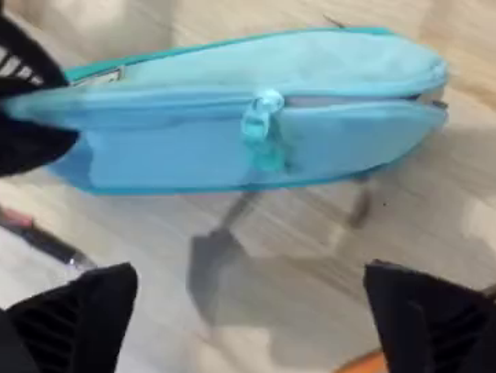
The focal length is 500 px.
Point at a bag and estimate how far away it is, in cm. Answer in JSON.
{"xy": [287, 109], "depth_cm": 21.7}
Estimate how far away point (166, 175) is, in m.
0.28
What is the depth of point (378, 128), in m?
0.22
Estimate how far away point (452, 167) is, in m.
0.29
